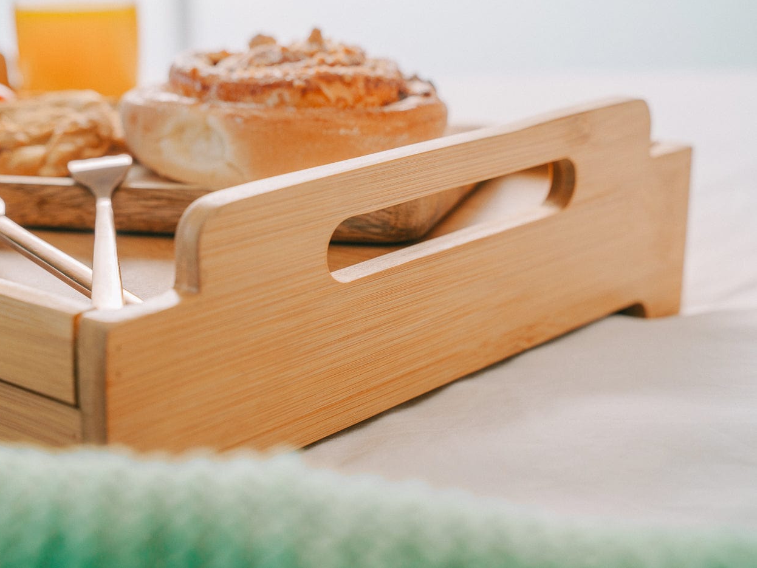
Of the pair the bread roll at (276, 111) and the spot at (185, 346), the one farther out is the bread roll at (276, 111).
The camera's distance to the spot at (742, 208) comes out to 62.8 cm.
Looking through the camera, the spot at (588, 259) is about 45.7 cm away.
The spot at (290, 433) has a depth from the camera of 37.1 cm.
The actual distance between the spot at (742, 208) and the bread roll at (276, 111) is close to 29.3 cm.
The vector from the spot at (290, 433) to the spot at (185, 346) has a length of 5.0 cm.
